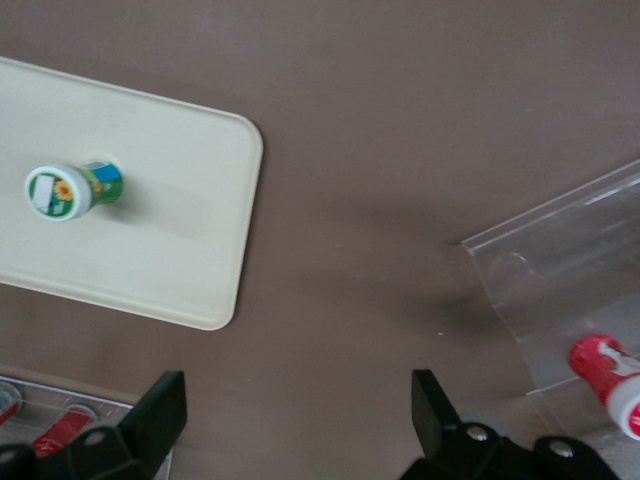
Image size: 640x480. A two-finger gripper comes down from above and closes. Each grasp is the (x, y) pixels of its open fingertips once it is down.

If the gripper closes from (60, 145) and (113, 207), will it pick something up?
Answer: Yes

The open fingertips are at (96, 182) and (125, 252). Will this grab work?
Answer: No

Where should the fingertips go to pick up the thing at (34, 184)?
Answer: [[57, 152], [88, 223]]

